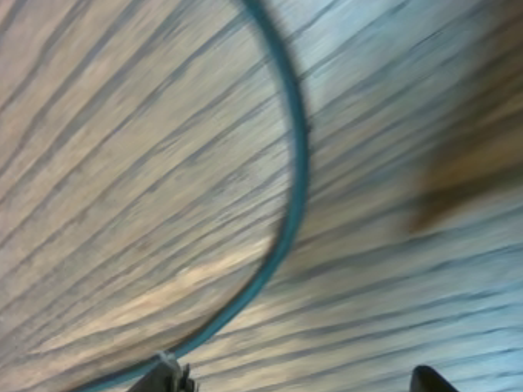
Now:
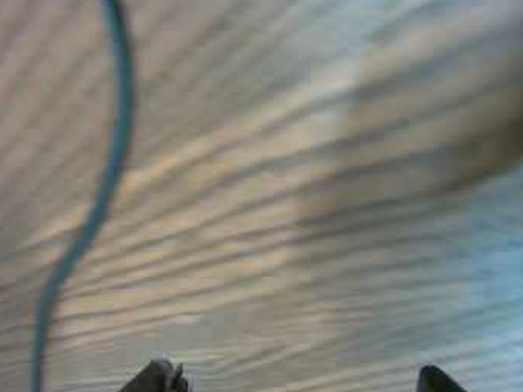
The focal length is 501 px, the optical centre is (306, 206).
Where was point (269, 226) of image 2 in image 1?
[338, 323]
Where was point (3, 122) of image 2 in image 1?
[43, 221]
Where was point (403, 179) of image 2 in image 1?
[488, 273]
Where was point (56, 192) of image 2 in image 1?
[93, 292]
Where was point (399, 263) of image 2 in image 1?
[478, 356]
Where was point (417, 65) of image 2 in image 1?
[508, 165]
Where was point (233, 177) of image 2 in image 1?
[301, 274]
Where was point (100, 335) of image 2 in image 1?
out of view
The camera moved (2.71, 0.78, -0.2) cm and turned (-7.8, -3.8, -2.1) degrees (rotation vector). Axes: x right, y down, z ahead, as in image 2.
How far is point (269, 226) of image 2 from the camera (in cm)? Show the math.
In image 1: (338, 323)
Lens distortion: small
Corrected for the turn = (338, 323) rotated by (7.8, 3.8, 2.1) degrees = (367, 255)
Shift in x = 367 − 269 = 98 px
Pixels from centre = 367 − 306 = 61 px
Depth = (focal length × move right − pixels from centre × move ahead) / shift = (501 × 2.71 − 61 × (-0.2)) / 98 = (1357.71 − (-12.2)) / 98 = 1369.91 / 98 = 14.0 cm
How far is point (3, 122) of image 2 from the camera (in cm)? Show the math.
In image 1: (43, 221)
Lens distortion: small
Corrected for the turn = (43, 221) rotated by (7.8, 3.8, 2.1) degrees = (83, 144)
Shift in x = 83 − 3 = 80 px
Pixels from centre = 83 − 306 = -223 px
Depth = (focal length × move right − pixels from centre × move ahead) / shift = (501 × 2.71 − (-223) × (-0.2)) / 80 = (1357.71 − 44.6) / 80 = 1313.11 / 80 = 16.4 cm
